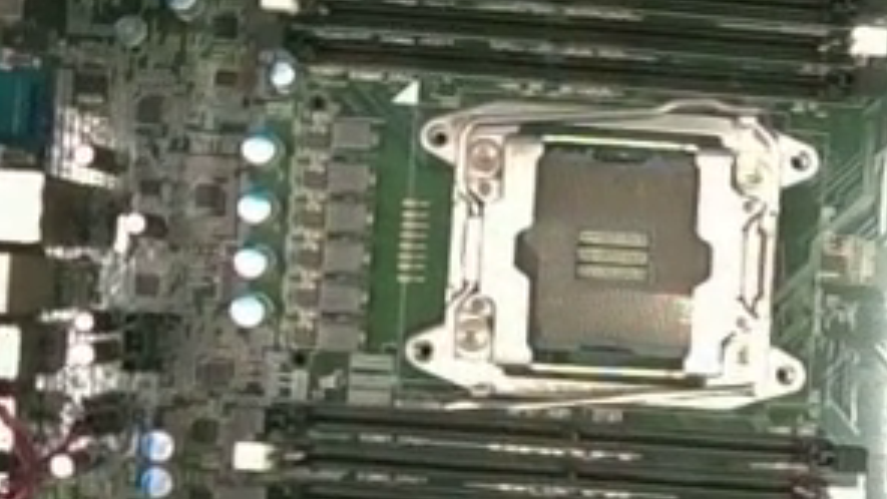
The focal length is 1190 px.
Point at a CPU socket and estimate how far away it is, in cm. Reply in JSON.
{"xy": [611, 244], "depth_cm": 30.7}
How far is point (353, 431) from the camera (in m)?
0.308
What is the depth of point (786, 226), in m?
0.310
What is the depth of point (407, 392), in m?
0.309
